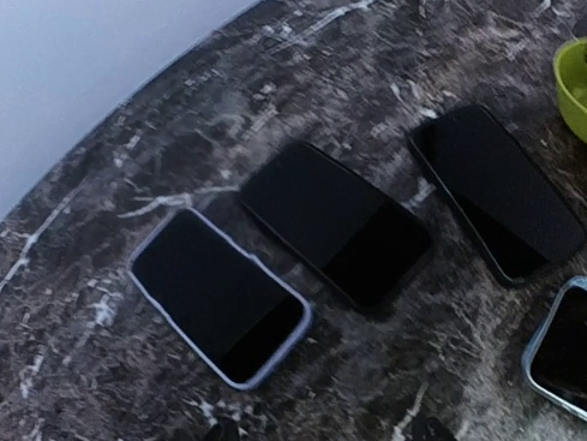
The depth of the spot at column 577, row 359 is 18 centimetres.
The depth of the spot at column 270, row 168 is 33 centimetres.
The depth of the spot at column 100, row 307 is 32 centimetres.
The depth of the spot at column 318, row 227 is 29 centimetres.
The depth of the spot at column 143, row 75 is 50 centimetres.
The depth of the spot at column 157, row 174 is 38 centimetres.
